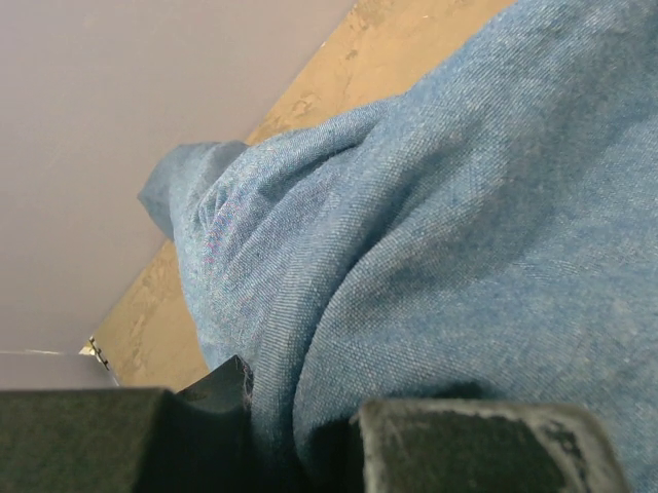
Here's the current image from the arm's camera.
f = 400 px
Input: Could you estimate how far the blue cloth at column 432, row 226 is from the camera, in inches?
Output: The blue cloth at column 432, row 226 is at a depth of 3.0 in.
Input: At what distance from the camera does pixel column 176, row 375 appear, in inches?
Output: The camera is separated from pixel column 176, row 375 by 25.7 in.
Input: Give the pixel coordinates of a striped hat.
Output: I can't find the striped hat in this picture.
Input: How far away does pixel column 16, row 266 sit from the point where this was shot, in inches?
Output: Along the camera's viewing axis, pixel column 16, row 266 is 22.7 in out.
